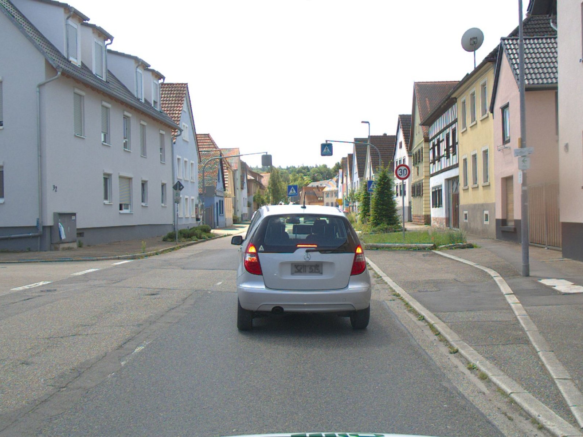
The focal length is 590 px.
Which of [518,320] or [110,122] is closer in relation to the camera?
[518,320]

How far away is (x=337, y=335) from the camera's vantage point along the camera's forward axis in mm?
7345

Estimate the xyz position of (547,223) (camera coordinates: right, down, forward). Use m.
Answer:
(7.96, 0.15, 18.08)

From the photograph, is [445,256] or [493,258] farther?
[445,256]

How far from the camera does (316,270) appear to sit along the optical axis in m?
7.31

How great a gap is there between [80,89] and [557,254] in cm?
1919

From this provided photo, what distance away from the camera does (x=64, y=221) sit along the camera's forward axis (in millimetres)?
22658

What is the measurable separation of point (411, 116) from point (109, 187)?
102ft

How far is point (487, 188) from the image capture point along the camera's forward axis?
26.1 meters

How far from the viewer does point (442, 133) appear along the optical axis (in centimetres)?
3648

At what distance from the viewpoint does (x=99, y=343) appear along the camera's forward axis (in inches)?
266

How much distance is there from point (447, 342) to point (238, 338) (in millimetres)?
2519

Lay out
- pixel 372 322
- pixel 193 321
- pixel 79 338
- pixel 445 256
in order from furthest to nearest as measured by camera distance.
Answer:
pixel 445 256 > pixel 193 321 > pixel 372 322 > pixel 79 338

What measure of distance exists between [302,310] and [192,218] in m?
37.1

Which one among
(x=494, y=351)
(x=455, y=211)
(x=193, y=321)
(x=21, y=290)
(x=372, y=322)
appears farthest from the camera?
(x=455, y=211)

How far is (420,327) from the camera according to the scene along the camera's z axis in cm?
792

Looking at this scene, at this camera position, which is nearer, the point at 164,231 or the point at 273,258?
the point at 273,258

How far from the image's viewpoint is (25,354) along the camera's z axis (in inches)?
249

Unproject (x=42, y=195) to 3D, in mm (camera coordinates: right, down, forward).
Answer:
(-9102, -795, 21723)

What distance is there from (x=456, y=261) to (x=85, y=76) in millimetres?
16842

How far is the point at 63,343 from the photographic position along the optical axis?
22.5 feet

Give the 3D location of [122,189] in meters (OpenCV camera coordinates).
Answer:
(-8.31, -1.35, 29.12)

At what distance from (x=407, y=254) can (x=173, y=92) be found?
88.2 feet
